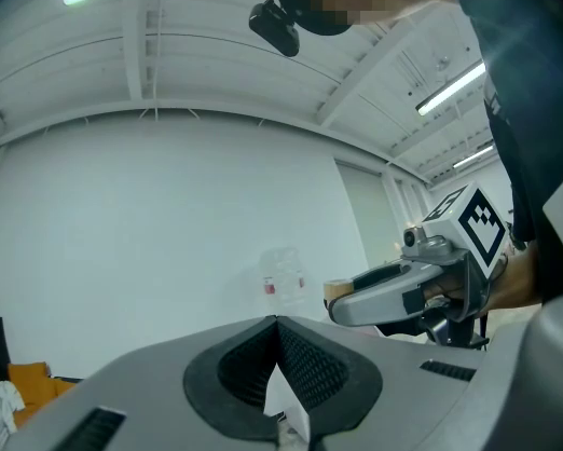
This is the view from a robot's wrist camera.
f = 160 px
1. camera to the surface at (352, 262) distance pls
Measure in m. Digits only.
1.68
2. What's the z-distance of the surface at (154, 240) from the camera? Measure in m. Digits only.
0.97
3. need distance the surface at (192, 223) to the surface at (208, 132)
Measure in m. Digits only.
1.01
